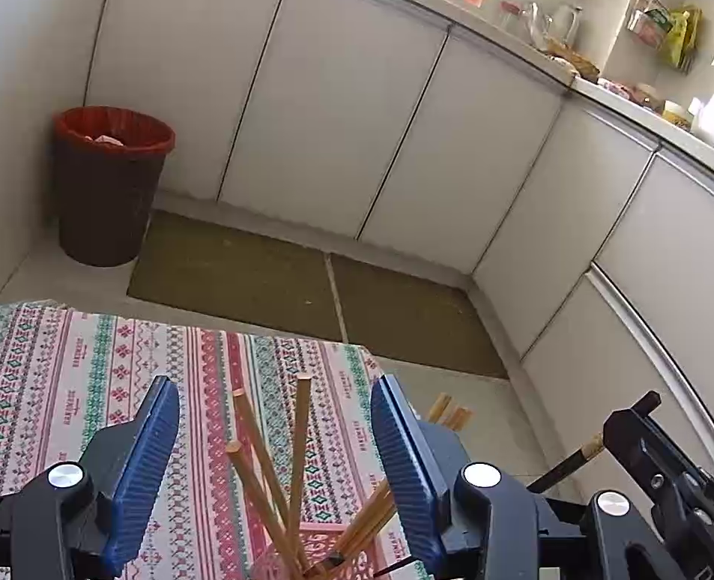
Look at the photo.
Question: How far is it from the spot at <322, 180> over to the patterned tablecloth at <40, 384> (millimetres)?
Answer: 918 mm

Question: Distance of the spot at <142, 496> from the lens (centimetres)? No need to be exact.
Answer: 8 cm

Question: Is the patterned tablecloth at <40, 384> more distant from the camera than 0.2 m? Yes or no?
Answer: Yes

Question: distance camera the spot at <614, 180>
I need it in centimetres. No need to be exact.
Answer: 95 cm

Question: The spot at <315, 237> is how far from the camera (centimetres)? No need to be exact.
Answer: 129 cm

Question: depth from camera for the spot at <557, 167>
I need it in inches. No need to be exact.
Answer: 45 in

